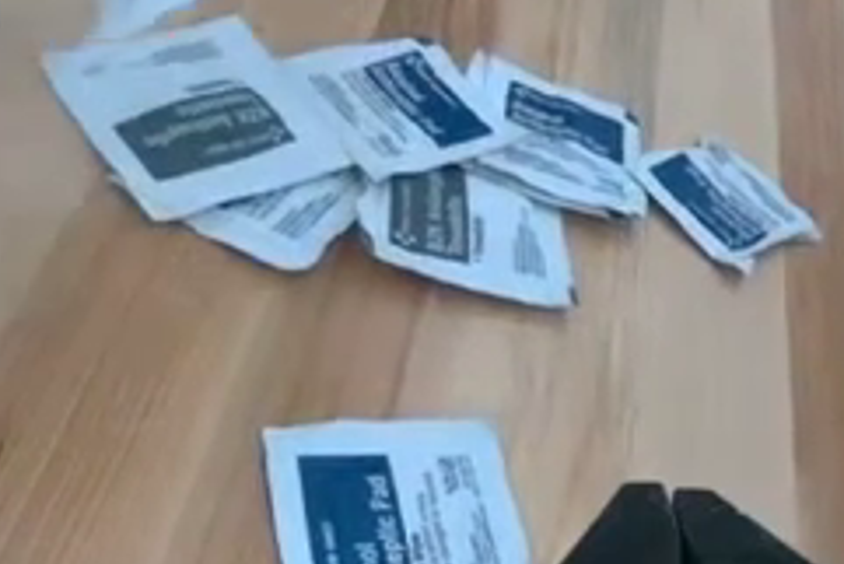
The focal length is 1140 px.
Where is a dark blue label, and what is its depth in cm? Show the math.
Position in the image: (362, 558)
Opposite edges: (313, 548), (402, 531)
Apparent span = √((402 - 313)² + (548 - 531)²) = 91 px
Real span ≈ 1.8 cm
Depth = focal length · real span / apparent span = 1140 · 1.8 / 91 = 22.5 cm
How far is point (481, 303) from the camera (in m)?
0.272
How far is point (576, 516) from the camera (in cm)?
24.4
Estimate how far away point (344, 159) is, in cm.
27.8
